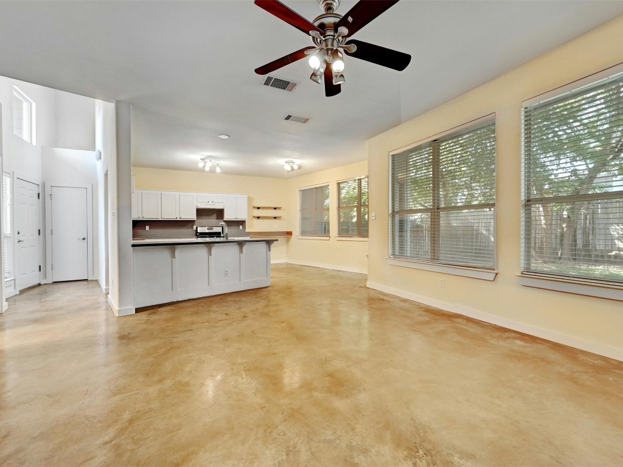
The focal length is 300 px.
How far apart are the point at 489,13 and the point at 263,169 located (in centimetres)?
660

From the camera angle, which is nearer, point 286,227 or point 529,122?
point 529,122

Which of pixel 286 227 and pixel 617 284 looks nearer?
pixel 617 284

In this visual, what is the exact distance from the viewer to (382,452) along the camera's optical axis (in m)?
1.52

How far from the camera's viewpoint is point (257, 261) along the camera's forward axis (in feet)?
18.8

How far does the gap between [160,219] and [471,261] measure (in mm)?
7208

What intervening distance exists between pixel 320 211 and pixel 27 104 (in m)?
6.87

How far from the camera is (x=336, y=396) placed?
2.04 m

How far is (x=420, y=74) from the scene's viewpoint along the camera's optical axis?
131 inches

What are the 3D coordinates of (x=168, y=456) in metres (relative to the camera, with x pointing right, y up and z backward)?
(-0.72, -1.13, -1.51)

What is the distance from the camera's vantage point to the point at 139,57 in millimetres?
2955

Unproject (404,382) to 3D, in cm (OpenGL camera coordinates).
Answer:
(69, -111, -221)

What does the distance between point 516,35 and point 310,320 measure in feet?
11.8

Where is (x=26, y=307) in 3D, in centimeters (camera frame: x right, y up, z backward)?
(-419, -109, -444)

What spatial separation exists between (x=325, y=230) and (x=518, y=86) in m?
5.93

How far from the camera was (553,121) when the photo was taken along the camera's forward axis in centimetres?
293

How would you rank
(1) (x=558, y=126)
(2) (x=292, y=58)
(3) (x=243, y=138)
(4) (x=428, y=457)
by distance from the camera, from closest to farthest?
(4) (x=428, y=457), (2) (x=292, y=58), (1) (x=558, y=126), (3) (x=243, y=138)

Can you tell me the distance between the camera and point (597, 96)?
262 cm

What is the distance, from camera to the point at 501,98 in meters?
3.37

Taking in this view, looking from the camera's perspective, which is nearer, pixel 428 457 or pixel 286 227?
pixel 428 457

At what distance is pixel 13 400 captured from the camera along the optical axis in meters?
2.05

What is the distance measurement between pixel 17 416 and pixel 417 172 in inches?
192

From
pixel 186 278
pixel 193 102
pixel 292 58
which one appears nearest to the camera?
pixel 292 58
